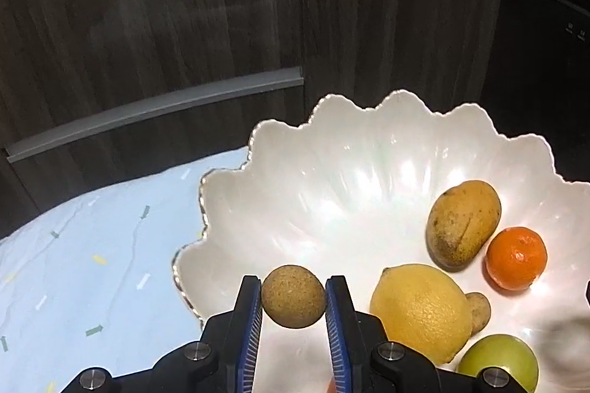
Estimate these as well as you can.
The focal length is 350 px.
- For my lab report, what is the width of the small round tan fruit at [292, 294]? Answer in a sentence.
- The width of the small round tan fruit at [292, 294] is 2.0 centimeters.
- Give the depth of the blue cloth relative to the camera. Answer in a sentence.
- The distance from the camera to the blue cloth is 23.0 centimeters.
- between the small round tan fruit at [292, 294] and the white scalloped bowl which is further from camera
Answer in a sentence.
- Between the small round tan fruit at [292, 294] and the white scalloped bowl, the greater distance from the camera belongs to the white scalloped bowl.
